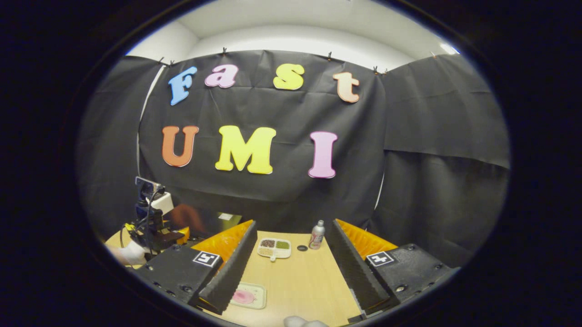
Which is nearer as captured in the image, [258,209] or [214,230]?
[214,230]

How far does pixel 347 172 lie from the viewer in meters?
0.832

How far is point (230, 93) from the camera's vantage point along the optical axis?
0.732 m

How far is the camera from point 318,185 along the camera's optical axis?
2.703 ft

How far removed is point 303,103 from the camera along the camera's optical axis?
0.791m

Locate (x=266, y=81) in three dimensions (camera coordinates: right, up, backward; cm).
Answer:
(-16.6, 61.0, -75.3)

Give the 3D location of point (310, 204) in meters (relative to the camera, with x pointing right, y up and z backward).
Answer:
(0.105, -0.251, -0.832)

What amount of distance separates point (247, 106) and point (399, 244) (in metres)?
1.256

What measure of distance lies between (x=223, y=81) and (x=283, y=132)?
22.67 inches

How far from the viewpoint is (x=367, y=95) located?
2.618ft

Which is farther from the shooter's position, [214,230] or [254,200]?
[254,200]

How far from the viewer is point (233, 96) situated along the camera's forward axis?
29.06 inches

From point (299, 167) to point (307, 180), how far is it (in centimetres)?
9.2

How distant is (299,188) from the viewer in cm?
81.8

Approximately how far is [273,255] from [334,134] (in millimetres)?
789

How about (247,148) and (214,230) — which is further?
(247,148)

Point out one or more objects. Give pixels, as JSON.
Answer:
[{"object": "food tray", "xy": [246, 295]}]

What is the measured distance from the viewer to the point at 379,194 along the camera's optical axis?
2.733 feet
